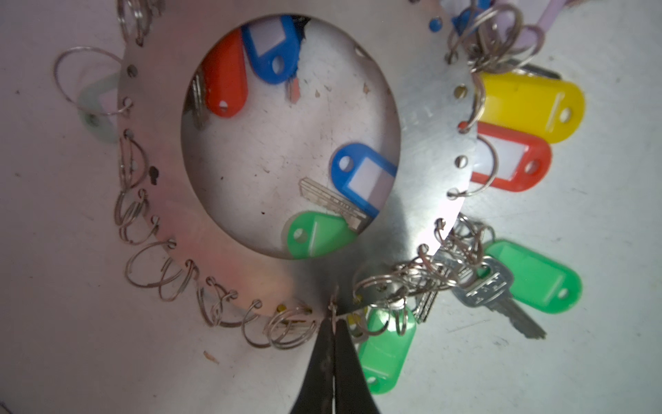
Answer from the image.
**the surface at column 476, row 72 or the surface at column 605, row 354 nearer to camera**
the surface at column 476, row 72

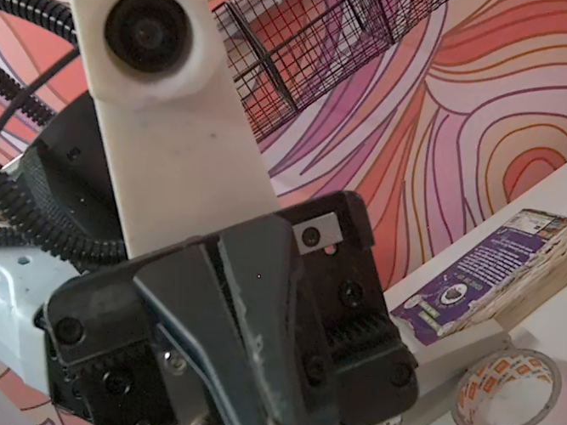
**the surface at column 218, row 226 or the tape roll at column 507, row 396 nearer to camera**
the surface at column 218, row 226

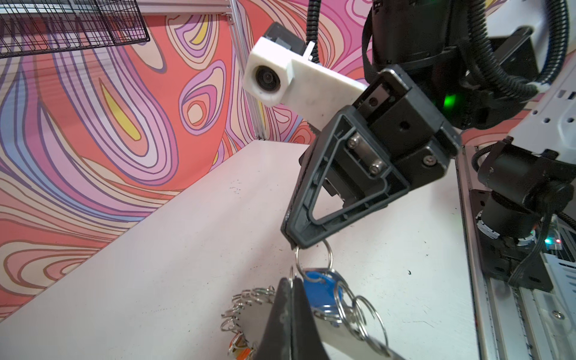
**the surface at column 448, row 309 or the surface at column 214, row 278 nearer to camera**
the surface at column 448, row 309

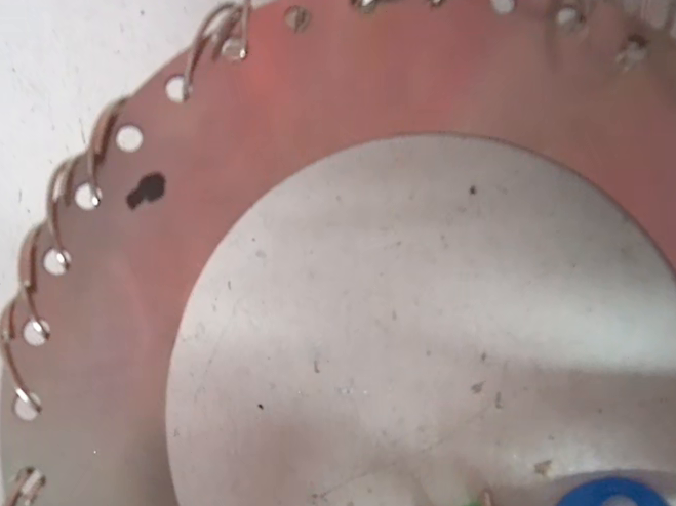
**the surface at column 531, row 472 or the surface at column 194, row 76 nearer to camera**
the surface at column 194, row 76

